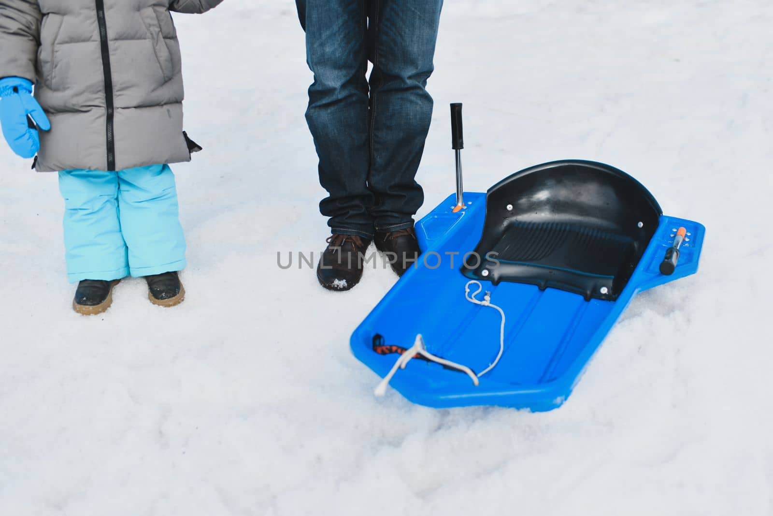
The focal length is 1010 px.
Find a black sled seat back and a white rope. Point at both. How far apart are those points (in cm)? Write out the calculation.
Black sled seat back: at (566, 228), depth ≈ 235.9 cm
White rope: at (431, 357), depth ≈ 196.1 cm
Offset across the image ≈ 42.1 cm
Depth offset = 235.9 - 196.1 = 39.8 cm
Straight-line distance = √(offset across the image² + depth offset²) = √(42.1² + 39.8²) = 57.9 cm
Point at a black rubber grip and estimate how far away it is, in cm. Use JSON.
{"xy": [456, 127], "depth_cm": 239.0}
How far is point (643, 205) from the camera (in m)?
2.287
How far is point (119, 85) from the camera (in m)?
2.183
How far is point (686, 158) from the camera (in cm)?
292.5
